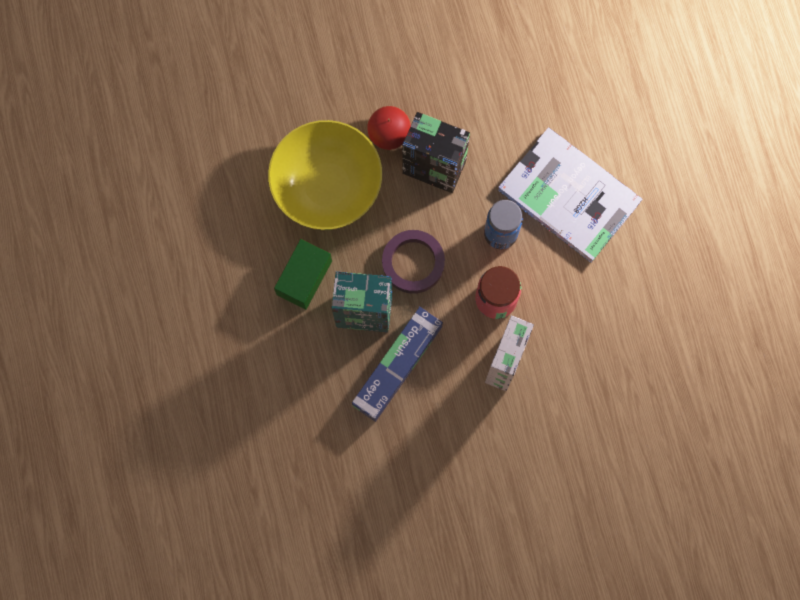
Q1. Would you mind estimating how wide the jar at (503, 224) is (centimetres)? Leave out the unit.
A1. 6

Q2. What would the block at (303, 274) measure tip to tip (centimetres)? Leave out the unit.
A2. 10

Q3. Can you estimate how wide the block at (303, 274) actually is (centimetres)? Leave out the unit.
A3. 7

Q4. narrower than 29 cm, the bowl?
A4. Yes.

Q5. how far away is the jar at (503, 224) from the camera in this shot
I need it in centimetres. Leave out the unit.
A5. 237

